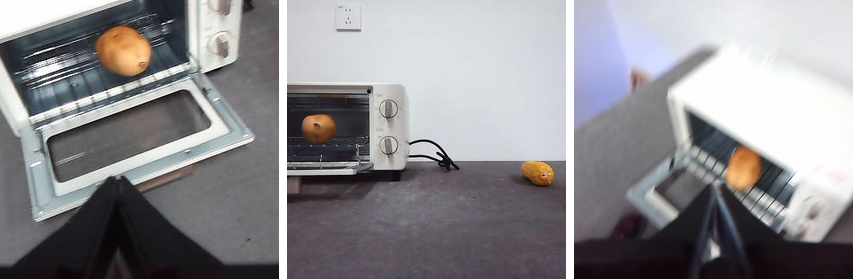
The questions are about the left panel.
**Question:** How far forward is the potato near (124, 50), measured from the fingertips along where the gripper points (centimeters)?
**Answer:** 42.5

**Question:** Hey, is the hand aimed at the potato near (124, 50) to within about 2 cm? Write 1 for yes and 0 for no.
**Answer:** 0

